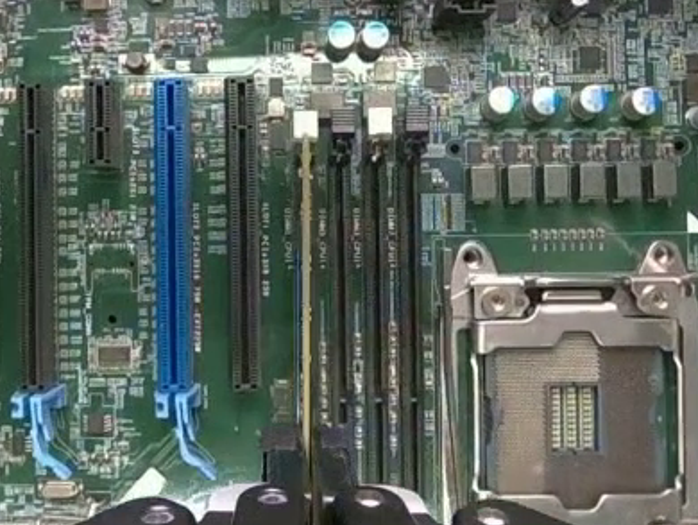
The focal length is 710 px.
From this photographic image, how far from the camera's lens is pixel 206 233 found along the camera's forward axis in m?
0.21

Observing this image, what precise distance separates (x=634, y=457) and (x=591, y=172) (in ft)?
0.28

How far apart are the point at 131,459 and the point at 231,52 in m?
0.13

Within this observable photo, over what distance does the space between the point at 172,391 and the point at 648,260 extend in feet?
0.48

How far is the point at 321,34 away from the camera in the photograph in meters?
0.21

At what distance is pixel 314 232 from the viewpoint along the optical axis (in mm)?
210

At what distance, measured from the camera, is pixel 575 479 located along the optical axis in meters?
0.22

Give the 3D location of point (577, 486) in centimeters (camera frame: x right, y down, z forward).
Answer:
(6.6, 6.5, 21.9)

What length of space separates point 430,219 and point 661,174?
0.07m

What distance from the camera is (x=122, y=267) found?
207 millimetres

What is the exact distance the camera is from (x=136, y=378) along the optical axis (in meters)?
0.21

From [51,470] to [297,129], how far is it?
0.13 meters

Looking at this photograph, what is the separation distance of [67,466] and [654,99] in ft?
0.65

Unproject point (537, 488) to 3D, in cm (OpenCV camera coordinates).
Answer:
(5.5, 6.6, 21.8)

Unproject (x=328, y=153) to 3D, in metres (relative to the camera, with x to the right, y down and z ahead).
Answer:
(-0.006, -0.032, 0.207)

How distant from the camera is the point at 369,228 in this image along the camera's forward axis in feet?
0.69

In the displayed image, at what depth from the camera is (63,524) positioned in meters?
0.21

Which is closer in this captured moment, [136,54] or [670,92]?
[136,54]

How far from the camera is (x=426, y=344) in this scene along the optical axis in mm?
215
